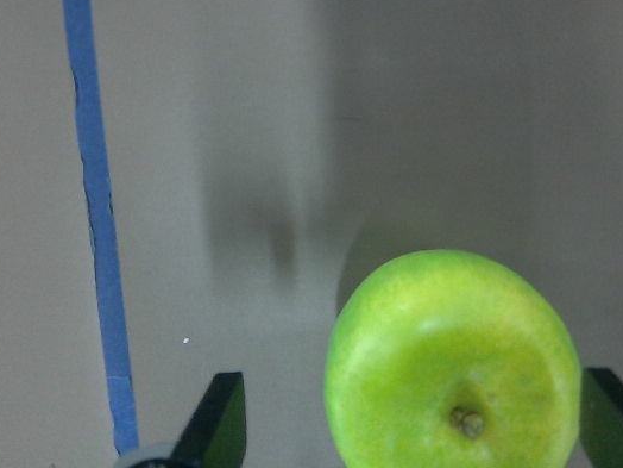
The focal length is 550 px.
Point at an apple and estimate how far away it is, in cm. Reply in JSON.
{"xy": [453, 372], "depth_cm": 15.7}
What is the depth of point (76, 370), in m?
0.212
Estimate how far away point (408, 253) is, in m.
0.210
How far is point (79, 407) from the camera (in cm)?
21.4
